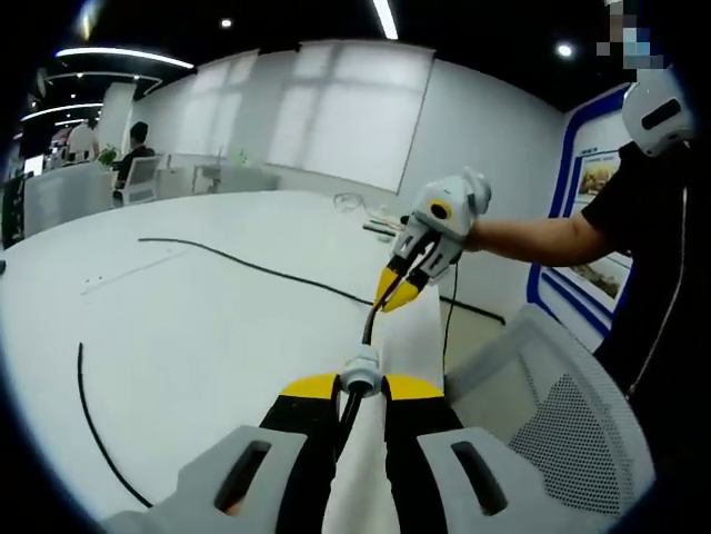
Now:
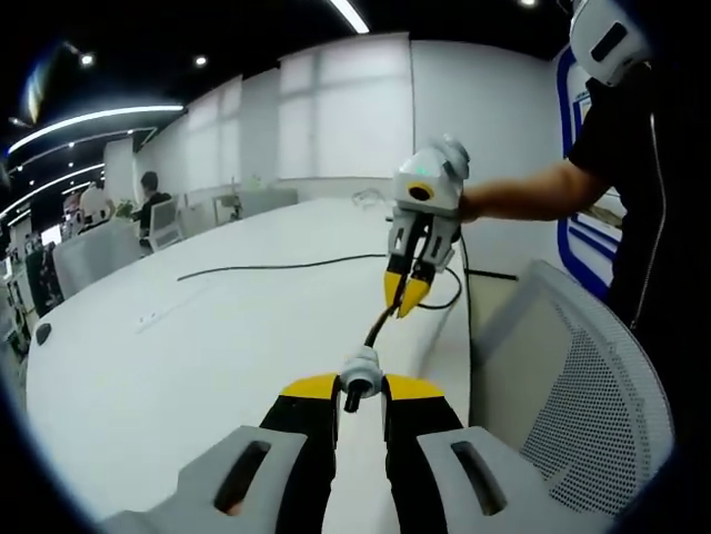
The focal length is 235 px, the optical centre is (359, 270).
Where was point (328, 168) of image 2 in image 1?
[317, 163]
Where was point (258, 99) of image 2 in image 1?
[267, 77]
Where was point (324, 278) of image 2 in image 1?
[292, 277]
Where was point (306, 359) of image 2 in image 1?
[259, 371]
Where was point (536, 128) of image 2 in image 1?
[532, 172]
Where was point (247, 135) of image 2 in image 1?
[246, 110]
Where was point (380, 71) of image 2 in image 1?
[395, 81]
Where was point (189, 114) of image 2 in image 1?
[197, 74]
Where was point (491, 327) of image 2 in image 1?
[469, 368]
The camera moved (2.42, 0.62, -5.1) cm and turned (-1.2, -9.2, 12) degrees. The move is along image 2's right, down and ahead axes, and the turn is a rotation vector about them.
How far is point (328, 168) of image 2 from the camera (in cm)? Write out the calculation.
Match in image 1: (317, 163)
Lens distortion: too large to triangulate
Depth by eye: about 242.5 cm
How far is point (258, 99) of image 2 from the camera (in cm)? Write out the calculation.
Match in image 1: (267, 77)
Lens distortion: too large to triangulate
Depth by eye: about 230.1 cm
